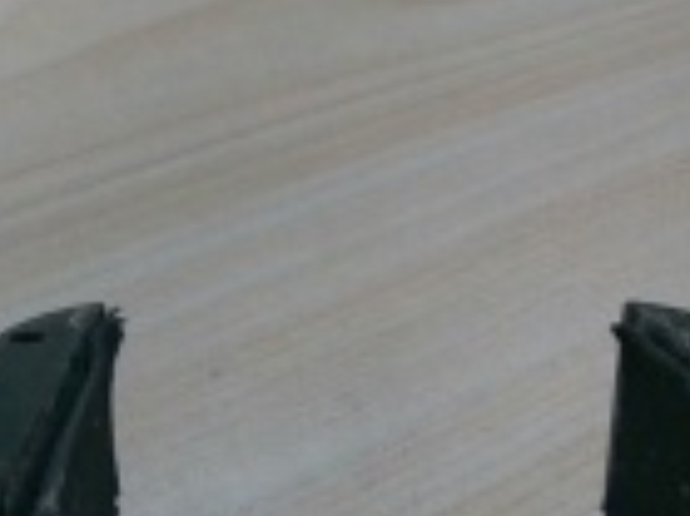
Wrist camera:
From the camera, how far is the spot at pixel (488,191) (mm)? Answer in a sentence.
Relative to the camera, the spot at pixel (488,191) sits at a depth of 192 mm.
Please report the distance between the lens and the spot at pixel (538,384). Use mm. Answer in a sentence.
Measured from the camera, the spot at pixel (538,384) is 172 mm away.
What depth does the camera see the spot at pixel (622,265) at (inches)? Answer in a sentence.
The spot at pixel (622,265) appears at a camera distance of 7.4 in.
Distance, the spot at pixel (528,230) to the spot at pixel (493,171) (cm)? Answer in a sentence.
Between the spot at pixel (528,230) and the spot at pixel (493,171), the distance is 1.3 cm.
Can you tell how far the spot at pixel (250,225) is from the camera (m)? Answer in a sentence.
The distance between the lens and the spot at pixel (250,225) is 0.177 m.
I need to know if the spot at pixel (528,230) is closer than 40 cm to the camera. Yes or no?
yes
